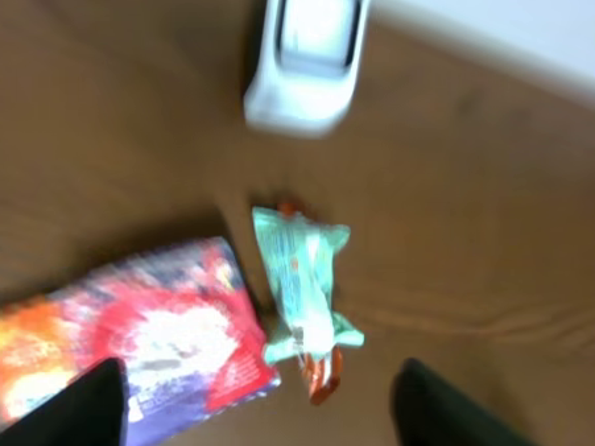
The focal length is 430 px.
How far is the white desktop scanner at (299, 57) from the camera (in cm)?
37.5
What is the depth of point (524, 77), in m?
0.544
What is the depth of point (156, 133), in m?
0.372
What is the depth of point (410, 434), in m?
0.085
